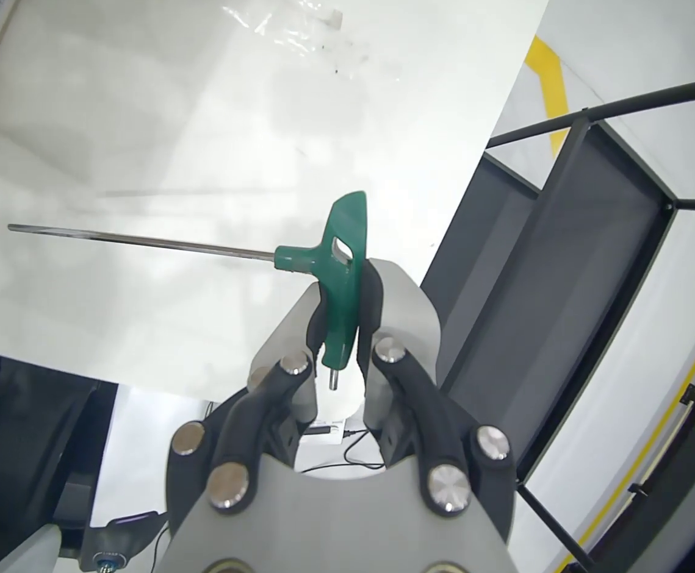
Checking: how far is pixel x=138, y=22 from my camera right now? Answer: approximately 17.1 cm
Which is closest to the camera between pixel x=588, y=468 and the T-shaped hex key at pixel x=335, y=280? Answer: the T-shaped hex key at pixel x=335, y=280
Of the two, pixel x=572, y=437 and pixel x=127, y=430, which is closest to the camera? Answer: pixel x=127, y=430
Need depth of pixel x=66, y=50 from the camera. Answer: approximately 16.5 cm
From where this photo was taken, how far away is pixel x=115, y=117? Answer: approximately 18.5 cm
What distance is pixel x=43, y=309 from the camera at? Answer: approximately 20.6 cm
